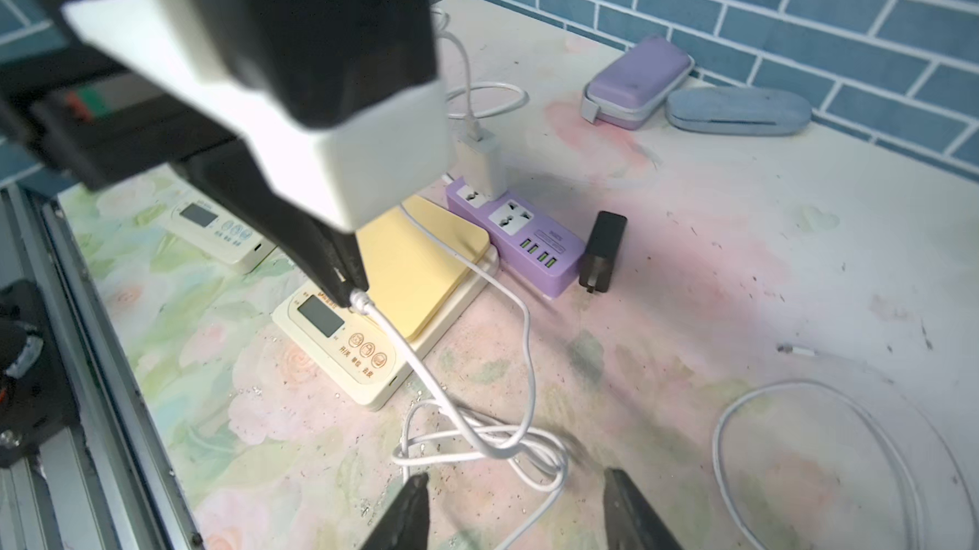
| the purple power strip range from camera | 34.3 centimetres. |
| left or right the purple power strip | Right. |
